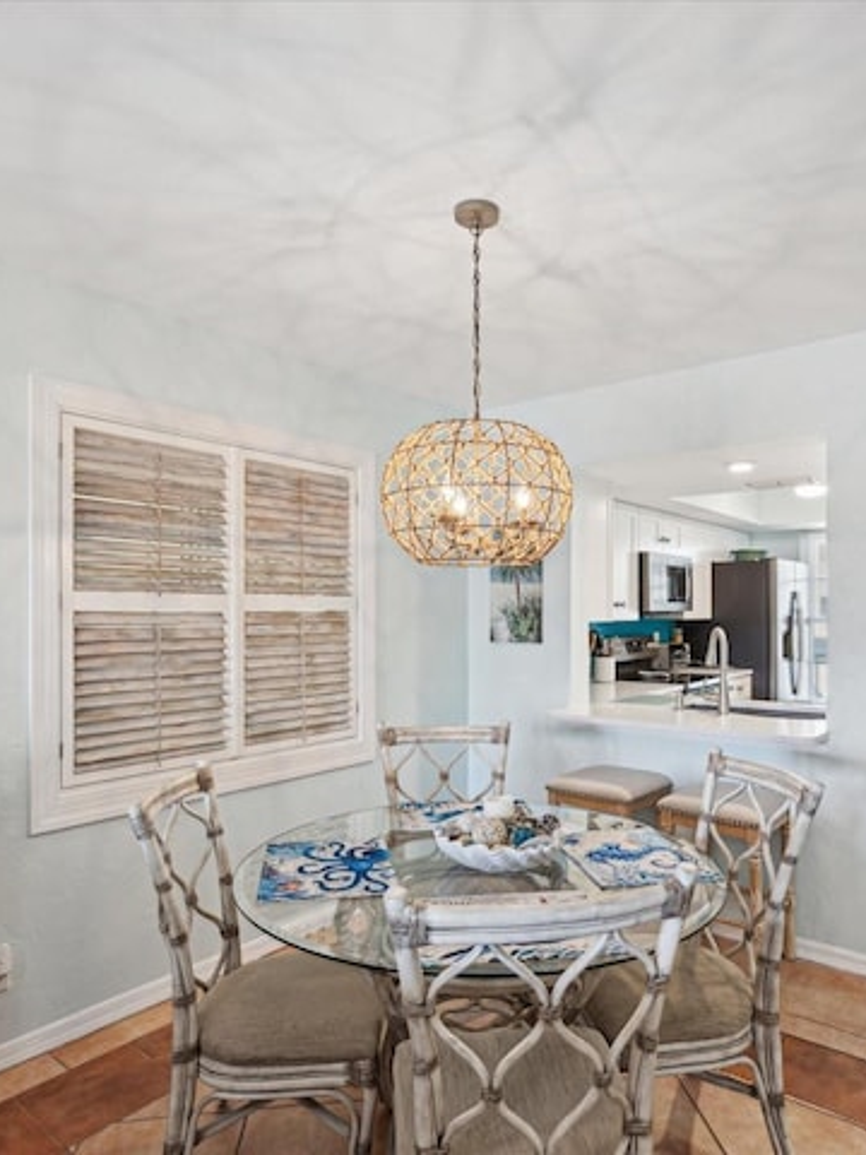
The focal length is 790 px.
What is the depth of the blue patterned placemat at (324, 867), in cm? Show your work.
Edge pixels: (260, 870), (392, 870)
Physical size ≈ 33.9 cm
Size in the image = 392 - 260 = 132 px
Depth = focal length × physical size / size in the image = 790 × 33.9 / 132 = 202.9 cm
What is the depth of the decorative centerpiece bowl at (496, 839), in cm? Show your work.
Edge pixels: (433, 835), (556, 835)
Physical size ≈ 30.4 cm
Size in the image = 556 - 433 = 123 px
Depth = focal length × physical size / size in the image = 790 × 30.4 / 123 = 195.3 cm
